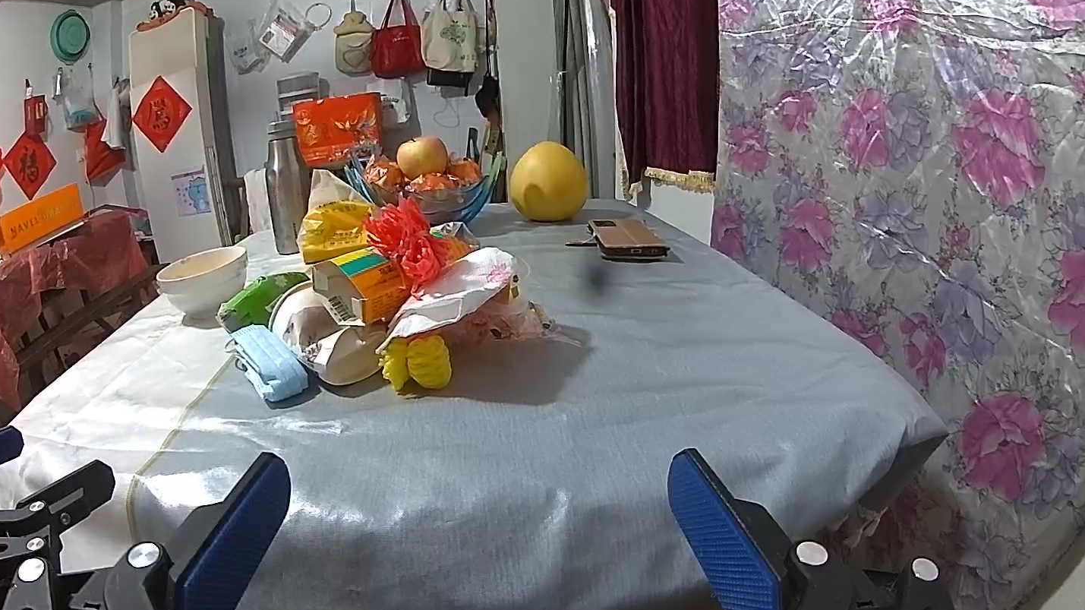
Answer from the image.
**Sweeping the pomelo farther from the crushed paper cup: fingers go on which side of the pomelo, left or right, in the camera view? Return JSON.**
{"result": "left"}

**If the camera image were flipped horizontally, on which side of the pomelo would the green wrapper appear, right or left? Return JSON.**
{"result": "right"}

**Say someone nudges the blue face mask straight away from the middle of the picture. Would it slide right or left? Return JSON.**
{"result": "left"}

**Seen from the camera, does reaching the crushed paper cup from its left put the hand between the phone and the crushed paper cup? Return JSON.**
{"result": "no"}

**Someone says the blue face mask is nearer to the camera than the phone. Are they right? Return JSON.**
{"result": "yes"}

